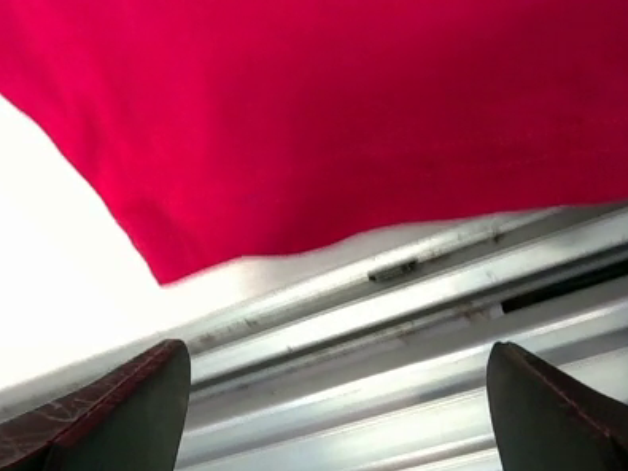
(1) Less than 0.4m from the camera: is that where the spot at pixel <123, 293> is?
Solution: Yes
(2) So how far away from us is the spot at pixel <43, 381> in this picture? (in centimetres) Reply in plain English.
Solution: The distance between the lens and the spot at pixel <43, 381> is 21.9cm.
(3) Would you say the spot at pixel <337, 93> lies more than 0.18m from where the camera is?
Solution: No
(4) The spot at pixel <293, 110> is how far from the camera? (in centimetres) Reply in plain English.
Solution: The z-distance from the camera to the spot at pixel <293, 110> is 14.4cm.
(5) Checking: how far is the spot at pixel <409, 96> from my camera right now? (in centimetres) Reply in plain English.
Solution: The estimated depth of the spot at pixel <409, 96> from the camera is 13.8cm.
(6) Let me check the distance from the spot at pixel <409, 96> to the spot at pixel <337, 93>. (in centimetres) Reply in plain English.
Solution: The distance separating the spot at pixel <409, 96> and the spot at pixel <337, 93> is roughly 1.6cm.
